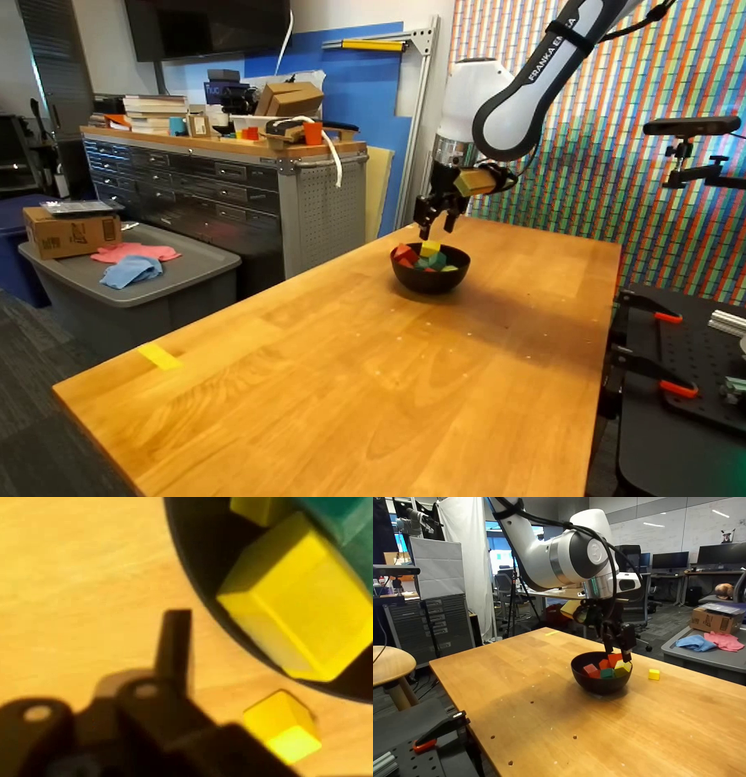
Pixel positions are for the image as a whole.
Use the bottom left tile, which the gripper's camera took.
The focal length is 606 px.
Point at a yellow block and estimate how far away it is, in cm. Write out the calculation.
Position in the image: (313, 606)
Endpoints: (249, 546), (354, 659)
Size in the image = √((354 - 249)² + (659 - 546)²) = 154 px
Real size ≈ 5.2 cm
Distance = focal length × real size / size in the image = 606 × 5.2 / 154 = 20.5 cm
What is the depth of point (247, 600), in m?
0.19
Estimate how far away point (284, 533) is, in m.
0.20
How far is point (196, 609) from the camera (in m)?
0.26
